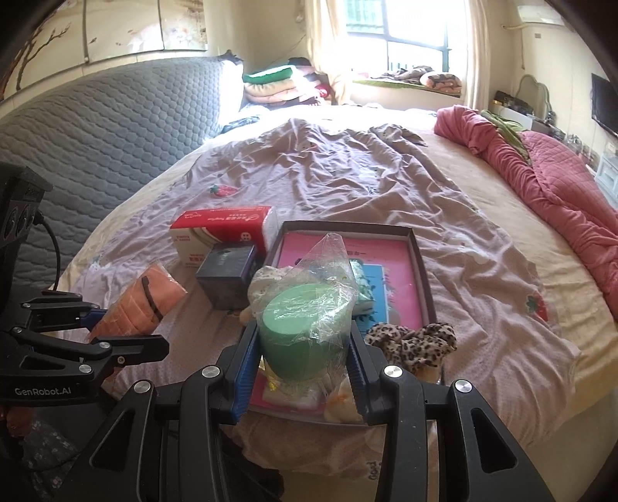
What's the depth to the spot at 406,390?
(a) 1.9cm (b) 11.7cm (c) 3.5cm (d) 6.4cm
d
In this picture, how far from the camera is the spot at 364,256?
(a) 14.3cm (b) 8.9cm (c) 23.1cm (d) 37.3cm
d
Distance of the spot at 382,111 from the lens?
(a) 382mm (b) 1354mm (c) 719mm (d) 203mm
b
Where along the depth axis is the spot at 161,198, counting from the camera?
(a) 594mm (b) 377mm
a
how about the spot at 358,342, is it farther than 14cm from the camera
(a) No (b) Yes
a
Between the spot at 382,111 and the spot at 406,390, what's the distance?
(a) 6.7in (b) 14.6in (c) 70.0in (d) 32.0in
c
